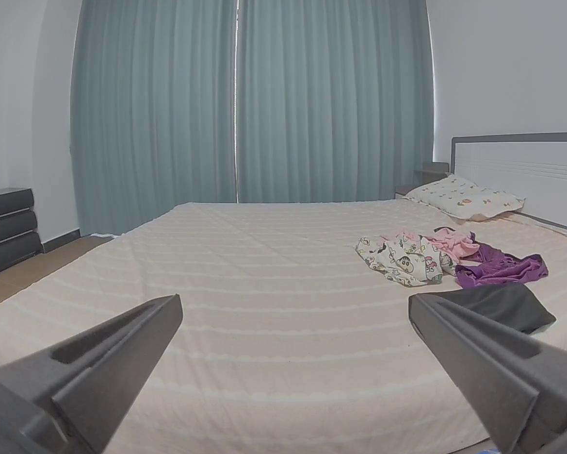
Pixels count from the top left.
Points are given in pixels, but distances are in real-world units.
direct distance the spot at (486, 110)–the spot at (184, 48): 7.5 feet
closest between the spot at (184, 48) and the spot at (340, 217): the spot at (340, 217)
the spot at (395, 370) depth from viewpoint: 1.3 feet
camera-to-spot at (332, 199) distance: 6.7 feet
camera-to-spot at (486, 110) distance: 4.0 feet
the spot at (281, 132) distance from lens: 6.2 feet
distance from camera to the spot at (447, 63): 4.8 feet
